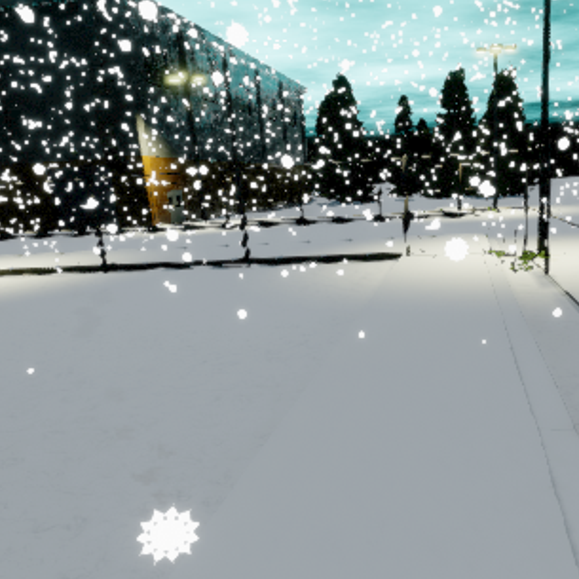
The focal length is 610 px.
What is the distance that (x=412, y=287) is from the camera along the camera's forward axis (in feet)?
43.5

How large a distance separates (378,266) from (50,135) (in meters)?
37.8

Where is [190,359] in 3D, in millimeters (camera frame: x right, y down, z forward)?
(-1456, 1119, 9495)

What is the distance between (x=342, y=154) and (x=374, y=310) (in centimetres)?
7080

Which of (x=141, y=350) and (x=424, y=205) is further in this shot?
(x=424, y=205)

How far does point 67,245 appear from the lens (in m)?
37.7

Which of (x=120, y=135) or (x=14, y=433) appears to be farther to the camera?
(x=120, y=135)

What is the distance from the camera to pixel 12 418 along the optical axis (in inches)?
298

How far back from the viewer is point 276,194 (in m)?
79.7

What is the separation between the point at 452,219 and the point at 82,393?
1281 inches

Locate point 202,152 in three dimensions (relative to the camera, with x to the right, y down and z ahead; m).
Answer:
(-7.21, -11.56, 56.96)

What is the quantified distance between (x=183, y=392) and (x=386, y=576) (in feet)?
16.1

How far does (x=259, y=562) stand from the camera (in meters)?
3.73

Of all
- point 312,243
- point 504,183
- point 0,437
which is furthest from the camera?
point 504,183

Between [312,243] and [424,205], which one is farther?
[424,205]

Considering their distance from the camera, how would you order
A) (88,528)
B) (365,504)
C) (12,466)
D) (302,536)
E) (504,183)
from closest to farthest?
(302,536) < (365,504) < (88,528) < (12,466) < (504,183)

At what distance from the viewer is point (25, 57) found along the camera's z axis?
48278mm

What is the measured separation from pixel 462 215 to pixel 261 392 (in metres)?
34.2

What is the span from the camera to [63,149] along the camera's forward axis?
48.8 m

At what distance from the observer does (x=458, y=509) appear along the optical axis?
13.2ft

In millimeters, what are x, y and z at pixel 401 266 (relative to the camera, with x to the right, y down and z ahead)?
(3136, -570, 16640)

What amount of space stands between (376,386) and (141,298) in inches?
391

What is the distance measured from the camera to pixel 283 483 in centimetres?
476
